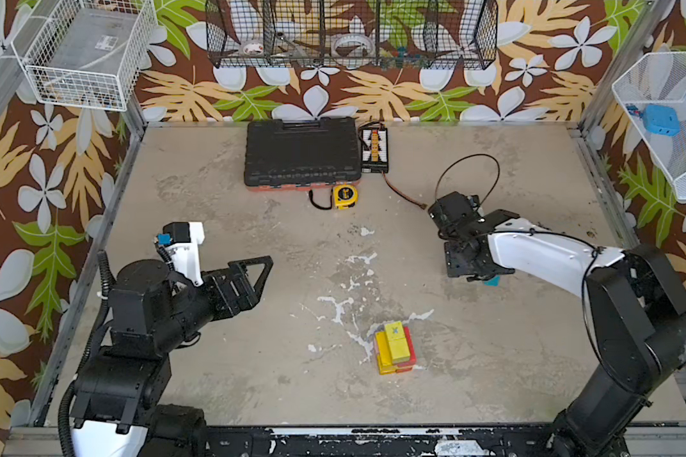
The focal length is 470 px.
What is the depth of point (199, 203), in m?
1.074
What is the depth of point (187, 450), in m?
0.647
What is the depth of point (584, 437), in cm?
63.1
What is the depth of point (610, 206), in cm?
111.1
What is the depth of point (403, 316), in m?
0.905
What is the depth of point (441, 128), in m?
1.236
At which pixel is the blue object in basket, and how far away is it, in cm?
(658, 119), 87.0 cm
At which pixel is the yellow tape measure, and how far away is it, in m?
(345, 195), 1.058 m
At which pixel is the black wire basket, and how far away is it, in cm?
(420, 16), 98.2 cm
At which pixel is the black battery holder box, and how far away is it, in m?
(374, 141), 1.168 m
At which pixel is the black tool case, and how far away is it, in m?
(303, 152), 1.133 m
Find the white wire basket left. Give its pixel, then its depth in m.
(91, 41), 0.879 m
